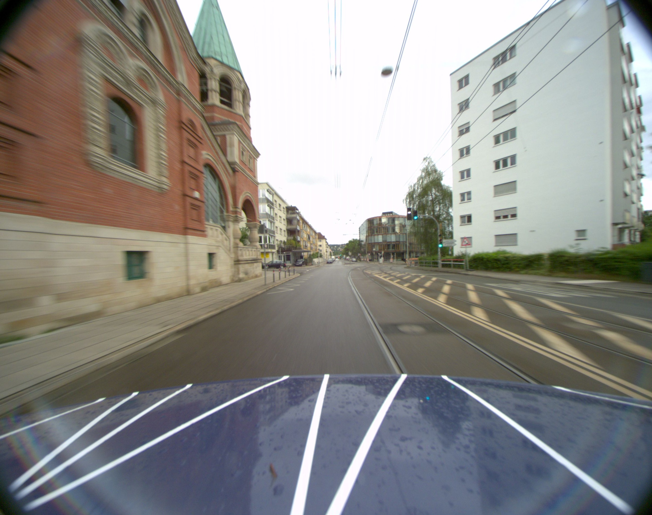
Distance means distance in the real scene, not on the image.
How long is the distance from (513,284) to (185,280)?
17.2m

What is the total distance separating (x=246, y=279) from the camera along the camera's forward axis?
1633 centimetres

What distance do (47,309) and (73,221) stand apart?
221 cm

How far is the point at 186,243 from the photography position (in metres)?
9.93

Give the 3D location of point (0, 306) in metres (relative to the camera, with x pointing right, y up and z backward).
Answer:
(-6.34, -0.89, -4.43)

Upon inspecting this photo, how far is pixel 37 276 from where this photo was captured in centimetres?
500

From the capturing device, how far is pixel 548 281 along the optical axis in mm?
12635

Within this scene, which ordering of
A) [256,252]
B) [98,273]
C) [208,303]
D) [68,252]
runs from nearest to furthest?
[68,252] → [98,273] → [208,303] → [256,252]

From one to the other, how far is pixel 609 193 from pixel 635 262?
16.7m

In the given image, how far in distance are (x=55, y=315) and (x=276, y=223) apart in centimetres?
4177

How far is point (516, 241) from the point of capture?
24.2 metres

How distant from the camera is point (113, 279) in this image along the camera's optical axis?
6816mm

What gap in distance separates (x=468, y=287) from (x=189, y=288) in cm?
1352

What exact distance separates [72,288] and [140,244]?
92.8 inches

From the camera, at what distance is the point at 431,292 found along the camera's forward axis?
34.7ft

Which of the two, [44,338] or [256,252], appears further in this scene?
[256,252]

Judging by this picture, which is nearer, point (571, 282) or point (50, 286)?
point (50, 286)

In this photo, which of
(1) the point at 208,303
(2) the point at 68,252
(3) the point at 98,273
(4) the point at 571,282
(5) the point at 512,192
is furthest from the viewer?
(5) the point at 512,192

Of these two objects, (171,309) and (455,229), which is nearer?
(171,309)

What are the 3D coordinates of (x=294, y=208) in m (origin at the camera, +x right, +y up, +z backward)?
(-8.47, 13.44, -59.99)

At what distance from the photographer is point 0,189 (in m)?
4.51

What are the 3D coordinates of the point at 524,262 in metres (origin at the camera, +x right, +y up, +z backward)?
(13.57, -0.17, -15.76)

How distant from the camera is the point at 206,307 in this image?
8324mm
